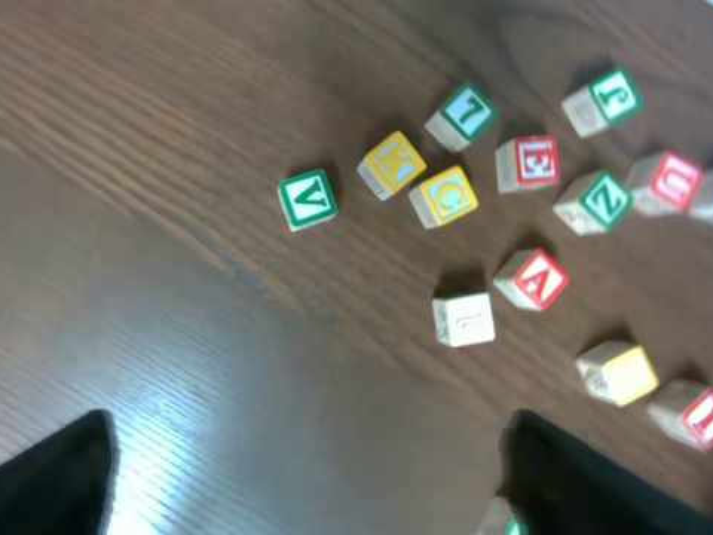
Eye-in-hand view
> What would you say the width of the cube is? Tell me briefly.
Close to 4 centimeters.
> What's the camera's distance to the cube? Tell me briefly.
Its depth is about 31 centimeters.
